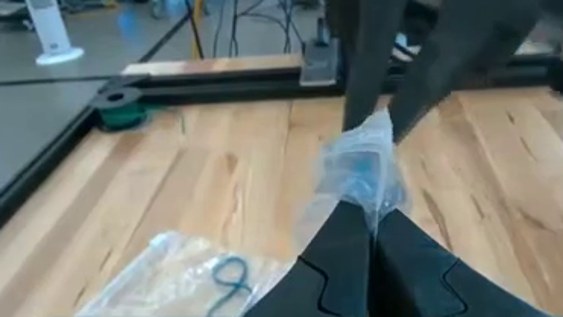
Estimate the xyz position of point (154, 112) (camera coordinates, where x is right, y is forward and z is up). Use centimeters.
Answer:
(-17.7, 70.5, 6.4)

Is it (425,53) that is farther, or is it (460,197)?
(460,197)

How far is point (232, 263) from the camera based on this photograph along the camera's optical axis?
1.388 feet

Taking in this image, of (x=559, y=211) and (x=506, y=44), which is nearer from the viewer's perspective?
(x=506, y=44)

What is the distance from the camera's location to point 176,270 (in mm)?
423

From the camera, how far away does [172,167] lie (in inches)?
22.54

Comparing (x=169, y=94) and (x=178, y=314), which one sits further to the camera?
(x=169, y=94)

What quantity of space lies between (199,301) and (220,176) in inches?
6.98

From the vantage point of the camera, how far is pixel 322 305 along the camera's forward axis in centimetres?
6.1

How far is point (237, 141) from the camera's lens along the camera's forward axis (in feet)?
1.98

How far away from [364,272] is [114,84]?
730mm

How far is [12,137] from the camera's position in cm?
241.2

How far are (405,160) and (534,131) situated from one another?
6.28 inches

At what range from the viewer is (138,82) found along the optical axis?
75.6cm

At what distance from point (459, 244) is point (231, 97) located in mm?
399

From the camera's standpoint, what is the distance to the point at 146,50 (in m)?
3.31

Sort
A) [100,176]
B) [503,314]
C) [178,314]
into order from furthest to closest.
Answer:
[100,176], [178,314], [503,314]

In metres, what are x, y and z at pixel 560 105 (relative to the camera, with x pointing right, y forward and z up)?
(0.349, 0.585, 0.066)

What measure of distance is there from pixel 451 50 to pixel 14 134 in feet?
8.68

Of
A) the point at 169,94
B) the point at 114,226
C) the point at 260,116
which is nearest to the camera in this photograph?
the point at 114,226

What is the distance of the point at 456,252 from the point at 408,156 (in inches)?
6.01

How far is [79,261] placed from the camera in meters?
0.45

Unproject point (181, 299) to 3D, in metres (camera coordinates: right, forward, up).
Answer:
(-0.077, 0.396, -0.110)
